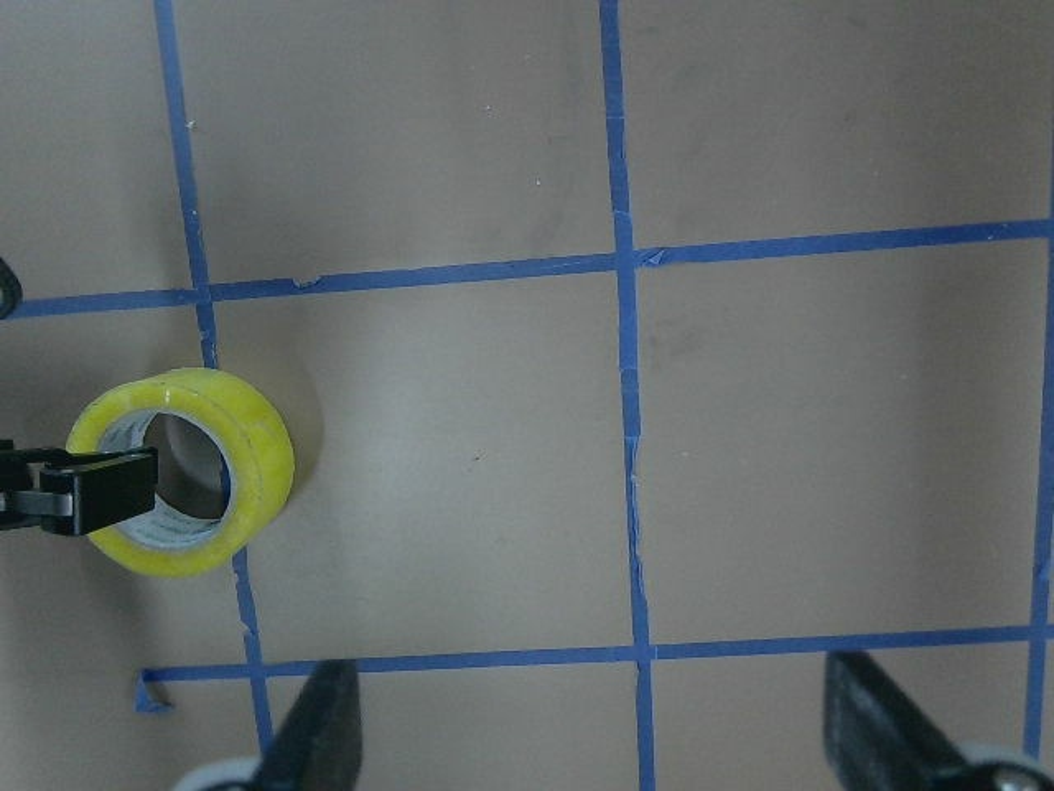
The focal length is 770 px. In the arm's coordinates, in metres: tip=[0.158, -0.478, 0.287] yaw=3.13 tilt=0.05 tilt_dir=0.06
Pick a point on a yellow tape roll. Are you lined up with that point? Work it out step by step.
Yellow tape roll: pixel (167, 542)
Spot straight below the gripper: (576, 436)
Error right in the image ≈ -0.233 m
Error up in the image ≈ -0.052 m
Image right, in the arm's axes = (cos(yaw), sin(yaw)) = (cos(3.13), sin(3.13)) = (-1.000, 0.012)
Image up, in the arm's axes = (-sin(yaw), cos(yaw)) = (-0.012, -1.000)
Move = error right · image right + error up · image up = -0.233 · (-1.000, 0.012) + (-0.052) · (-0.012, -1.000) = (0.234, 0.049) m
New position = tip + move = (0.158, -0.478) + (0.234, 0.049) = (0.392, -0.429) m
Length of the move = √(0.234² + 0.049²) = 0.239 m
Lined up (within 0.02 m)? 0.239 ≥ 0.02, so no
